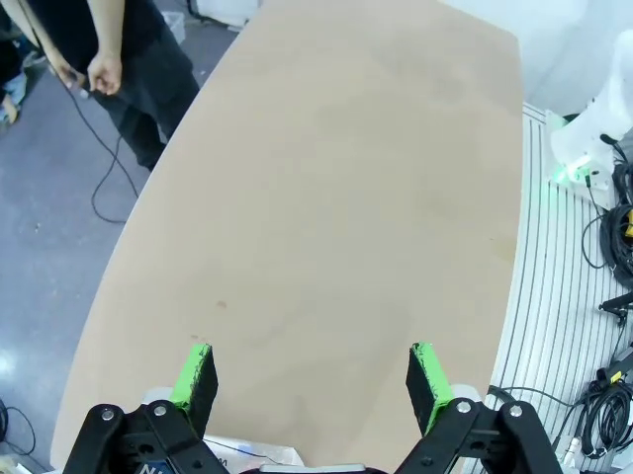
1. Give me the depth of the point at 298,362.
[1] 12.7 centimetres
[2] 45.6 centimetres
[3] 24.1 centimetres
[4] 86.5 centimetres
[2]
2. Give me the depth of the point at 29,64.
[1] 78.5 centimetres
[2] 38.7 centimetres
[3] 159.1 centimetres
[3]
3. Give me the depth of the table @ 465,237.
[1] 52.7 centimetres
[2] 17.4 centimetres
[3] 91.7 centimetres
[4] 30.2 centimetres
[1]
4. Give me the depth of the point at 510,312.
[1] 111.0 centimetres
[2] 190.4 centimetres
[3] 64.7 centimetres
[4] 326.7 centimetres
[3]
5. Give me the depth of the point at 225,230.
[1] 26.7 centimetres
[2] 14.2 centimetres
[3] 94.6 centimetres
[4] 50.2 centimetres
[4]
6. Give me the depth of the point at 599,76.
[1] 111.7 centimetres
[2] 243.8 centimetres
[1]
